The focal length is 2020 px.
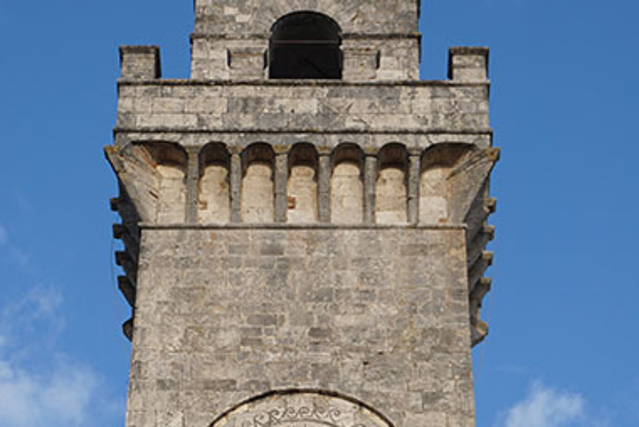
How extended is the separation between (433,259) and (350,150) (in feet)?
8.88

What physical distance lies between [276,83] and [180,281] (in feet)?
15.0

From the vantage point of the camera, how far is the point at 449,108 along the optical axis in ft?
119

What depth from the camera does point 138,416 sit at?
32.5 metres

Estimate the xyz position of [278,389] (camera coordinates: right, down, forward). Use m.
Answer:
(-0.67, 2.87, 32.84)

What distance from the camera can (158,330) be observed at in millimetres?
33647

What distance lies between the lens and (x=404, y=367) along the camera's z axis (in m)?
33.2

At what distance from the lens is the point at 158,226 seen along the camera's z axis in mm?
35034

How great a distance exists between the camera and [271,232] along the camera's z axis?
115 feet

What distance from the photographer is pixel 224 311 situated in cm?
3383

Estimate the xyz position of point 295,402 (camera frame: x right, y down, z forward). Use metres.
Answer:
(-0.40, 3.08, 32.77)

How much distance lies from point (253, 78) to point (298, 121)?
146cm

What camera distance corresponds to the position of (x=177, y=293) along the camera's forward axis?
3410cm

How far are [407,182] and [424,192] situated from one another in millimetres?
371

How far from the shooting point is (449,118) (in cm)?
3618

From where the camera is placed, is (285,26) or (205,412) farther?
(285,26)

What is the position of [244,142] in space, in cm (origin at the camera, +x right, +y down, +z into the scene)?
(-133, -127, 3587)

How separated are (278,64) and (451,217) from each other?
24.1 ft

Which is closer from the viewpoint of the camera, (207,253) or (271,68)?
(207,253)

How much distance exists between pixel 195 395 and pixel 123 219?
472 cm
